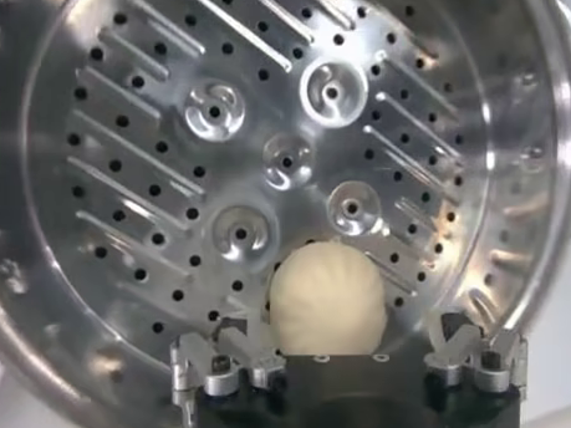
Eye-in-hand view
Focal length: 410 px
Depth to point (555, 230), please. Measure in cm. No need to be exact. 21 cm from the camera.
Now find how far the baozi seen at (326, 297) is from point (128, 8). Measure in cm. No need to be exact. Roughly 19 cm in a straight line.
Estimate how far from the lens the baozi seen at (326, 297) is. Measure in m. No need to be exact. It's 0.24 m away.
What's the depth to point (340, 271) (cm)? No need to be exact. Roughly 24 cm.
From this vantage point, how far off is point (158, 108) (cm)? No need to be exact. 24 cm or so.
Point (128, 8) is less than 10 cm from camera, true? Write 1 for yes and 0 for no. 0
